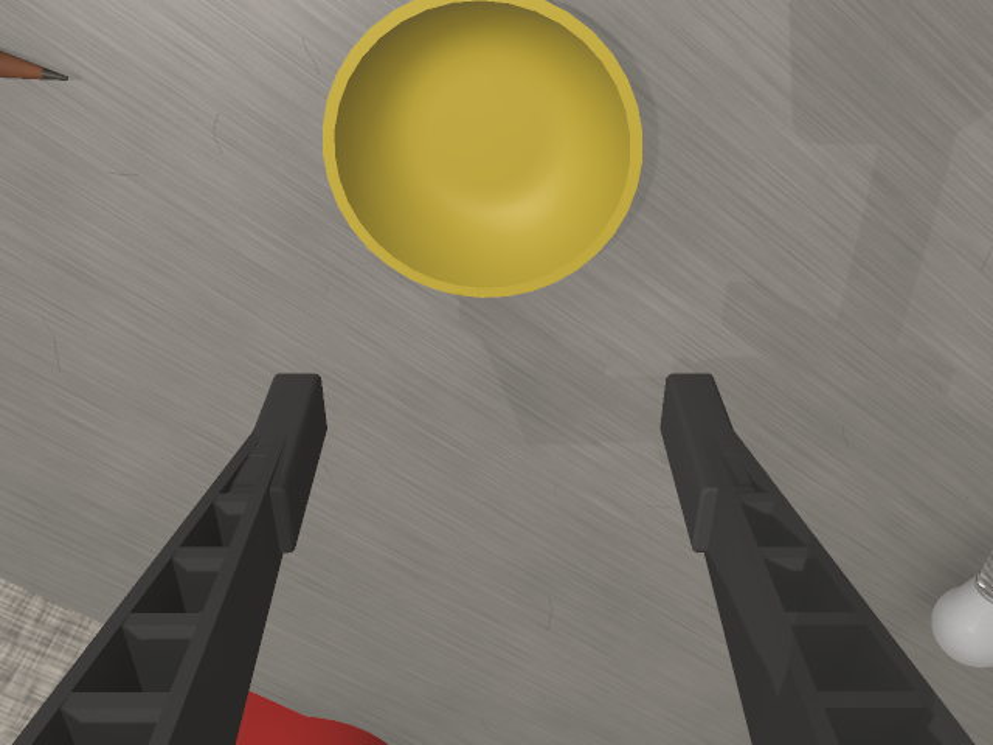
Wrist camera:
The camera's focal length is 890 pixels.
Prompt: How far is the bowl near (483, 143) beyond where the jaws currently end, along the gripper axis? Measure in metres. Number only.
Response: 0.093

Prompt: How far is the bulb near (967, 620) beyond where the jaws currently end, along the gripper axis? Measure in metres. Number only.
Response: 0.074

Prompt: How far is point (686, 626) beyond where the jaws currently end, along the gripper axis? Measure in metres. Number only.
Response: 0.099

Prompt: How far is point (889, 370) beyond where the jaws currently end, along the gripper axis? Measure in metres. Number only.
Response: 0.094

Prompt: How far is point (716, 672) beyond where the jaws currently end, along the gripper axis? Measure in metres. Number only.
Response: 0.100

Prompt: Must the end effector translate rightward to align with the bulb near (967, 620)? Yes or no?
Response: Yes

